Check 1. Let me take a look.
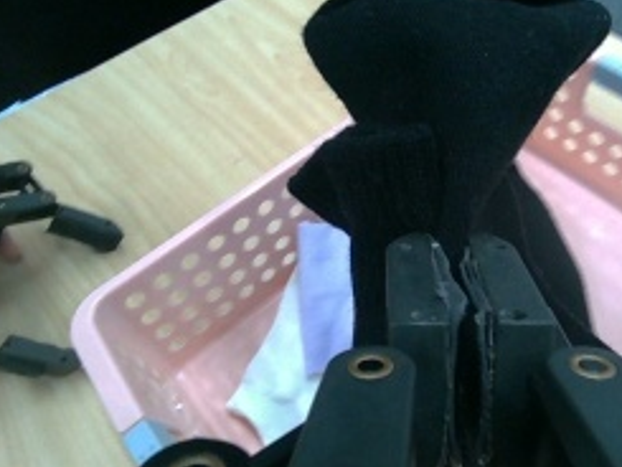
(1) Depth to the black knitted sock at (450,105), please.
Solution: Looks like 10.5 cm.
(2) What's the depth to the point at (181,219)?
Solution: 38.5 cm or so.
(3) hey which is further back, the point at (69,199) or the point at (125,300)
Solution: I think the point at (69,199).
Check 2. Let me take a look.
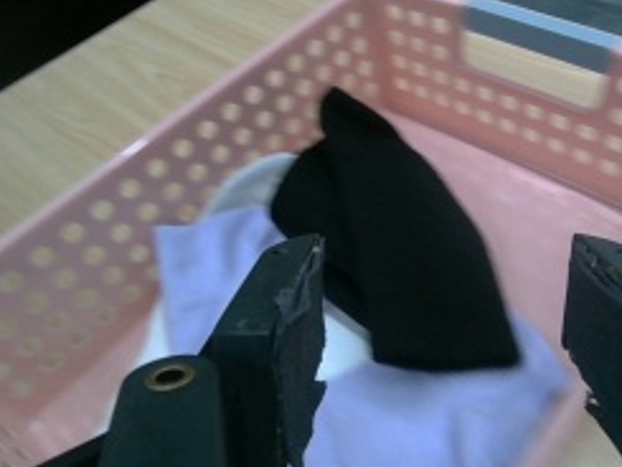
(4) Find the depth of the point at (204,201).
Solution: It's roughly 29.0 cm from the lens.
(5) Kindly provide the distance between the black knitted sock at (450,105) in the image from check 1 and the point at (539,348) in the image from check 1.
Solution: About 5.3 cm apart.
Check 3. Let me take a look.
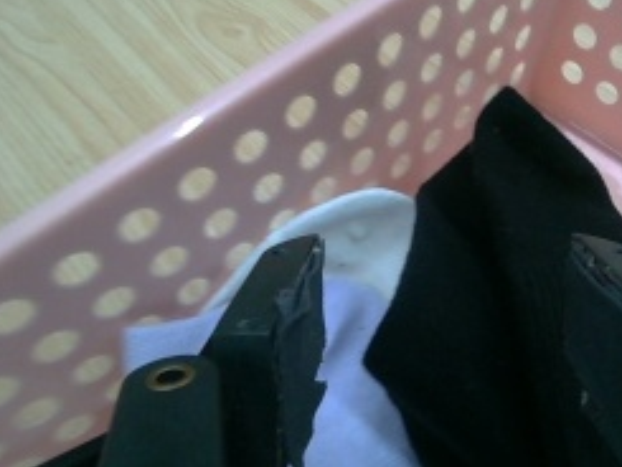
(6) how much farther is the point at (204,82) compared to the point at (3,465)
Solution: Something like 10.3 cm.
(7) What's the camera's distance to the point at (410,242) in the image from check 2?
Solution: Close to 23.5 cm.
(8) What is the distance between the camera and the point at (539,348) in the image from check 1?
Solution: The depth is 7.0 cm.
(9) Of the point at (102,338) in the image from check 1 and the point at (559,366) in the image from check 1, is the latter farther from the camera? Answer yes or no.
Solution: No.
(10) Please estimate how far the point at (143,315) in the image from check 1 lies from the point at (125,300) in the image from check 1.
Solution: About 1.6 cm.
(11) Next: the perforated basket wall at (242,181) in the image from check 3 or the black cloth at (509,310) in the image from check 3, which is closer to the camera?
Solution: The black cloth is the nearer one.
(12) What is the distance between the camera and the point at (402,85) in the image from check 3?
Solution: That's 15.4 cm.
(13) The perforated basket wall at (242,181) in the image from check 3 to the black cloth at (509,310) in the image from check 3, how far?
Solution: About 7.0 cm apart.
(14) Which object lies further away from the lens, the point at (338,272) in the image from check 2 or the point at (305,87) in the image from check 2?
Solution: The point at (305,87) in the image from check 2 is the farther one.
